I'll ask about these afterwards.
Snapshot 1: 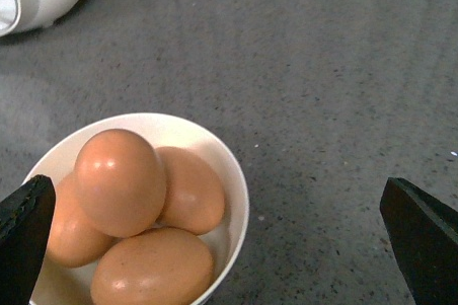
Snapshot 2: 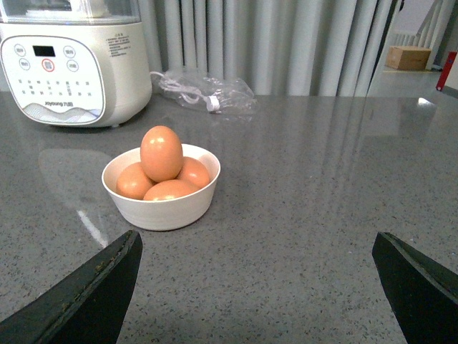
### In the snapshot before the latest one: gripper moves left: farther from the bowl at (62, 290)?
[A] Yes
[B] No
[B]

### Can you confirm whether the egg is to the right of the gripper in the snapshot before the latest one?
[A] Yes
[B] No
[B]

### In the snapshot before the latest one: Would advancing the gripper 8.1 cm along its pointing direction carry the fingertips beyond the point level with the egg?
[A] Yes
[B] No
[A]

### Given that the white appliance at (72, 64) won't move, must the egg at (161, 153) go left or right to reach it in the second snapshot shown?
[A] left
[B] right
[A]

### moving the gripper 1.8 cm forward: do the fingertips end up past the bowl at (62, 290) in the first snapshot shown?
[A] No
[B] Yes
[A]

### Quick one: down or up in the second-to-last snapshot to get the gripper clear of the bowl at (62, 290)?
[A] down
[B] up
[B]

